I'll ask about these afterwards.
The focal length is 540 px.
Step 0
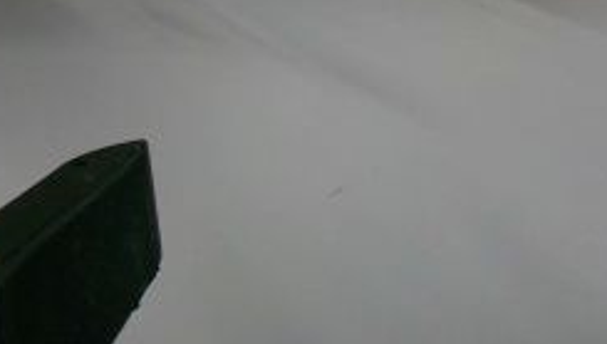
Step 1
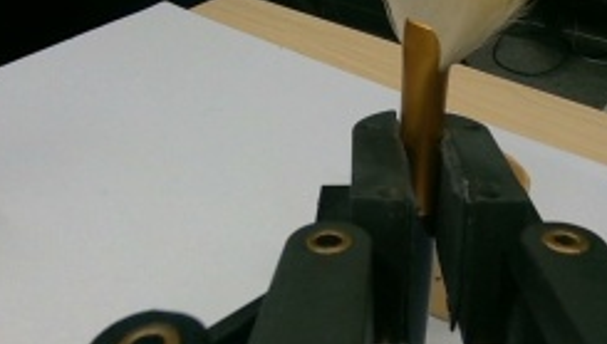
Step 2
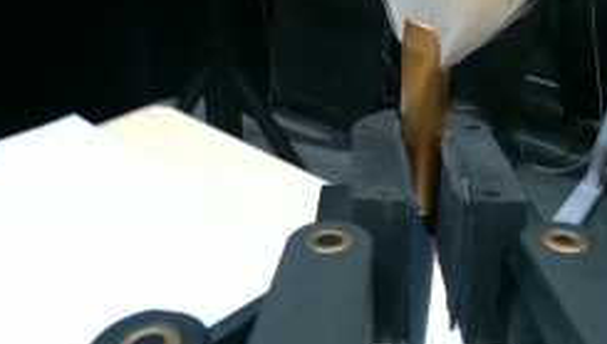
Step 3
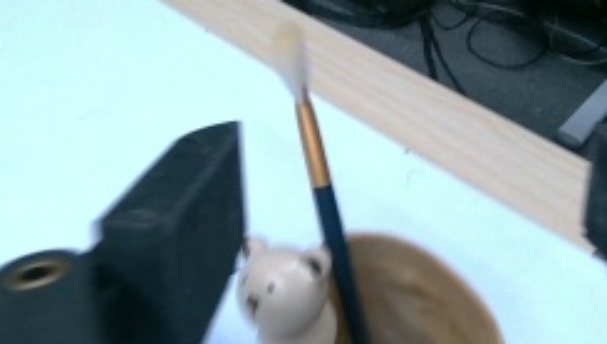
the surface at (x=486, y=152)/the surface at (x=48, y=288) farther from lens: the surface at (x=486, y=152)
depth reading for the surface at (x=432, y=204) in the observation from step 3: 31.0 cm
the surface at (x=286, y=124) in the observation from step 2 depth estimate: 179.8 cm
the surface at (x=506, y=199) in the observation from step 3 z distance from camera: 33.8 cm
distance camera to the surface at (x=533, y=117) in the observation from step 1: 44.6 cm
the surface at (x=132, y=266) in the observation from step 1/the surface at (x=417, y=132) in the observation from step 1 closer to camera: the surface at (x=417, y=132) in the observation from step 1
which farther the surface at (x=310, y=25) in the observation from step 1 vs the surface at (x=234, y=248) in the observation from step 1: the surface at (x=310, y=25) in the observation from step 1
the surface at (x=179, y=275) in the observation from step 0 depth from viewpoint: 19.3 cm
